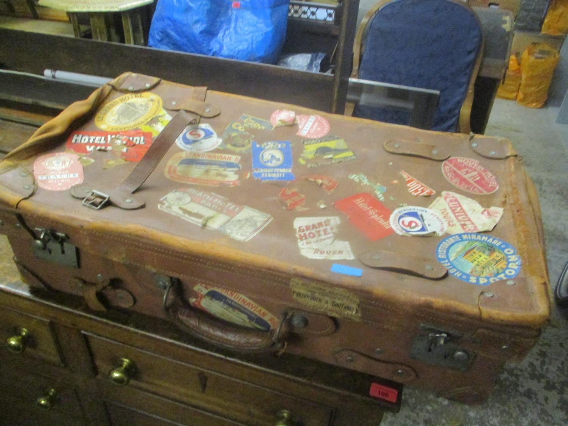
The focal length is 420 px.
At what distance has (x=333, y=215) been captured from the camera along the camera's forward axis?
726mm

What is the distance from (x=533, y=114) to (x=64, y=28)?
2794mm

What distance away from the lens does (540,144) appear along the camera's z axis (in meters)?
2.48

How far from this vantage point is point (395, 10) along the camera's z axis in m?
1.69

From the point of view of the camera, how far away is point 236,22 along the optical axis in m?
1.43

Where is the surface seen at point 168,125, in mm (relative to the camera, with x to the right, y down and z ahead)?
(-228, -173, 833)

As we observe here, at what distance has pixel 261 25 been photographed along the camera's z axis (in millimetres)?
1426

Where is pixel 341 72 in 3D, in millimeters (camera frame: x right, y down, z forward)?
(148, -360, 1080)

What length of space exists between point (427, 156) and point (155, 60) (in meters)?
0.91

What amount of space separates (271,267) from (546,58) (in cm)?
288

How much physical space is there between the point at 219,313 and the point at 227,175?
26 centimetres

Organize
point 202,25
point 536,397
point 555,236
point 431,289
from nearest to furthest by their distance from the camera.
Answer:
1. point 431,289
2. point 536,397
3. point 202,25
4. point 555,236

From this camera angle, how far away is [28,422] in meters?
1.19

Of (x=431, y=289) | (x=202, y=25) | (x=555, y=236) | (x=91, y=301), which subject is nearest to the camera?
(x=431, y=289)

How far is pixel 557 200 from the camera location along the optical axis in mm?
1962

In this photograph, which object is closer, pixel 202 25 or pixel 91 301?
pixel 91 301

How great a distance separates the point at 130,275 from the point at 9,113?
35.2 inches

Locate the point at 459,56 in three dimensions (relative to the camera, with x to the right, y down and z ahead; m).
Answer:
(0.68, -0.61, 1.64)

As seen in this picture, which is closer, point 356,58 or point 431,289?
point 431,289

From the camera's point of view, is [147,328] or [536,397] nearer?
[147,328]

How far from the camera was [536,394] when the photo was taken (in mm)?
1199

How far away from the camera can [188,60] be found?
1293 millimetres

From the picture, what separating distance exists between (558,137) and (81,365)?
2.80 meters
